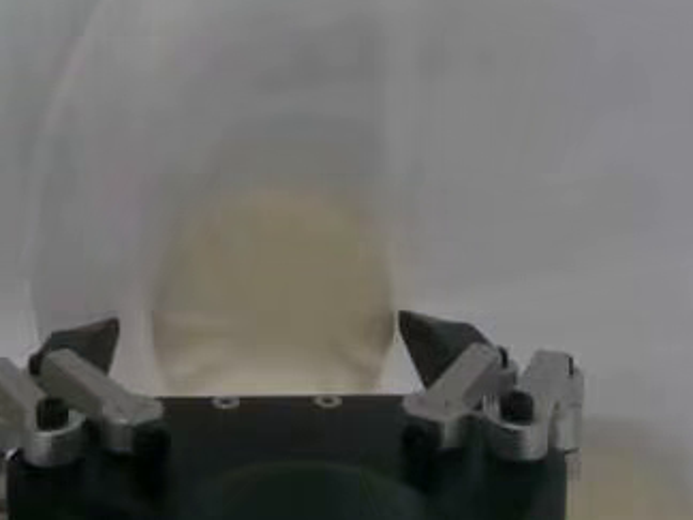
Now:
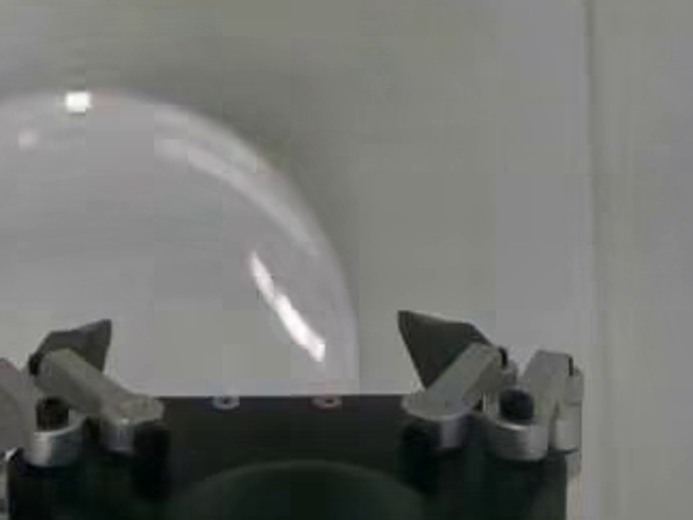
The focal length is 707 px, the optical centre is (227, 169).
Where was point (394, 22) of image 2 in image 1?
out of view
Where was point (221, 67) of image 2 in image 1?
out of view
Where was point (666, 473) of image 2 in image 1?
out of view
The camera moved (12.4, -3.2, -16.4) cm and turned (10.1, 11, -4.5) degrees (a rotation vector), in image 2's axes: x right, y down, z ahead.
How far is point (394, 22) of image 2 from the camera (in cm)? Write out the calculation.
In image 1: out of view, so can't triangulate
Depth by eye ≈ 47.0 cm
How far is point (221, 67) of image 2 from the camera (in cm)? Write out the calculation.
In image 1: out of view, so can't triangulate
Depth by eye ≈ 44.3 cm
